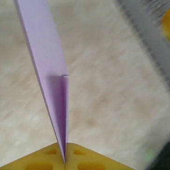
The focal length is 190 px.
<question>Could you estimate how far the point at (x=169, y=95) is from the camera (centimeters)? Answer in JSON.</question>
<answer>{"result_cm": 60.1}</answer>
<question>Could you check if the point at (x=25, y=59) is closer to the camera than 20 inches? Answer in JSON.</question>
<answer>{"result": true}</answer>
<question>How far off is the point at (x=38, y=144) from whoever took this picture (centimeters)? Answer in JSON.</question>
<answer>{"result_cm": 30.0}</answer>
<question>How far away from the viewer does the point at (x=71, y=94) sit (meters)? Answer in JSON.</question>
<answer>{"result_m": 0.377}</answer>
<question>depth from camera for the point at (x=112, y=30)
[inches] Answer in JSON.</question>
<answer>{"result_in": 21.4}</answer>
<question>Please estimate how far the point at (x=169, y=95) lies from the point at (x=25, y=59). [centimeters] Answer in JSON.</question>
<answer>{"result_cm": 46.2}</answer>
